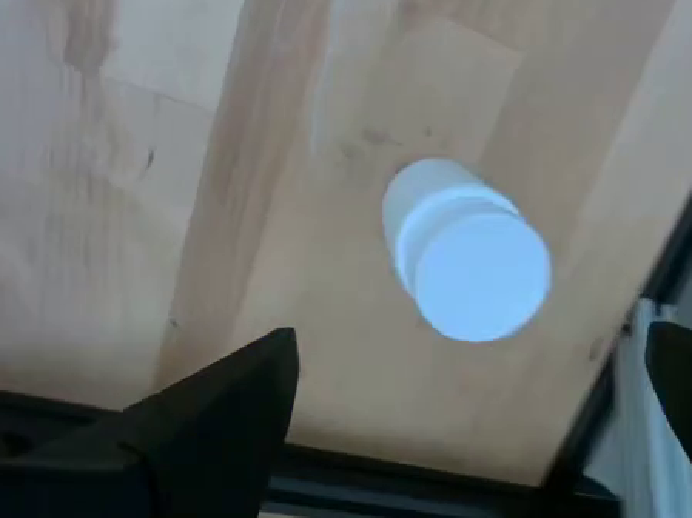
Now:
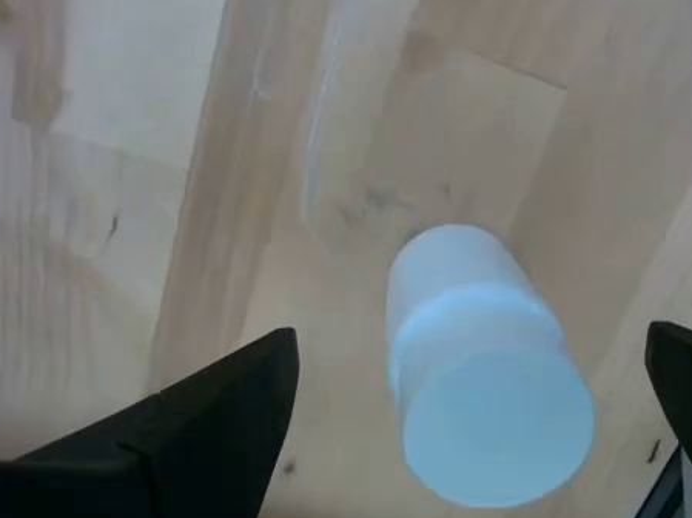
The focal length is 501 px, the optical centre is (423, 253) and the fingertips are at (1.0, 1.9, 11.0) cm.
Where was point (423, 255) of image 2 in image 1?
[411, 178]
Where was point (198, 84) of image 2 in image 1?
[226, 38]
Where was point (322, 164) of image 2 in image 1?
[329, 107]
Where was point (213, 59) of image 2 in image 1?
[240, 17]
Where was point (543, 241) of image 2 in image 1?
[505, 173]
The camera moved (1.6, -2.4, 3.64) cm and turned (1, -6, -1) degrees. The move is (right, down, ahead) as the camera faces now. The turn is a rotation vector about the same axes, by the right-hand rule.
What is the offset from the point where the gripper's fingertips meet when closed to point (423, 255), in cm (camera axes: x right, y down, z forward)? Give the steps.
Match in image 1: (411, 178)
Lens distortion: small
With the camera's turn undone = (411, 178) rotated by (-1, 6, 1) degrees = (465, 187)
Disparity in y = 187 - 255 = -68 px
Pixels from centre = 187 - 253 = -66 px
Depth = (focal length * move down - pixels from centre * move ahead) / disparity = (501 * (-2.4) - (-66) * 3.64) / (-68) = (-1202.4 - (-240.24)) / (-68) = -962.16 / (-68) = 14.1 cm
Right of the camera = (x - centre x) * depth / focal length = (423 - 423) * 14.1 / 501 = 0.0 cm
Down from the camera = (y - centre y) * depth / focal length = (255 - 253) * 14.1 / 501 = 0.1 cm
Offset = (right, down, depth) - fingertips = (0.0, 0.1, 14.1) - (1.0, 1.9, 11.0) = (-1.0, -1.8, 3.1) cm
Between the fingers? no
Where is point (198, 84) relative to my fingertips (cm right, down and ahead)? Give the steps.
Match in image 1: (226, 38)
Lens distortion: small
With the camera's turn undone = (226, 38) rotated by (-1, 6, 1) degrees = (289, 53)
Disparity in x = 289 - 198 = 91 px
Pixels from centre = 289 - 423 = -134 px
Depth = (focal length * move right - pixels from centre * move ahead) / disparity = (501 * 1.6 - (-134) * 3.64) / 91 = (801.6 - (-487.76)) / 91 = 1289.36 / 91 = 14.2 cm
Right of the camera: about -6.5 cm
Down from the camera: about -4.9 cm
Offset = (right, down, depth) - fingertips = (-6.5, -4.9, 14.2) - (1.0, 1.9, 11.0) = (-7.5, -6.8, 3.2) cm
Between the fingers? no
